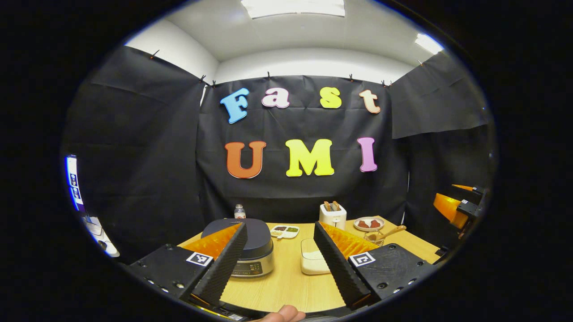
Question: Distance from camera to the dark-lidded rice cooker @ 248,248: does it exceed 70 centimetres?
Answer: no

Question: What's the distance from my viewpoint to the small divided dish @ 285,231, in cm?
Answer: ~72.7 centimetres

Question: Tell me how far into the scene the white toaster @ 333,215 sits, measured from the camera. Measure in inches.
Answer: ~24.5 inches

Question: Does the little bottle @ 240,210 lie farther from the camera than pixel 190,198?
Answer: no

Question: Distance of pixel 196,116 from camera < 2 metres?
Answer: yes

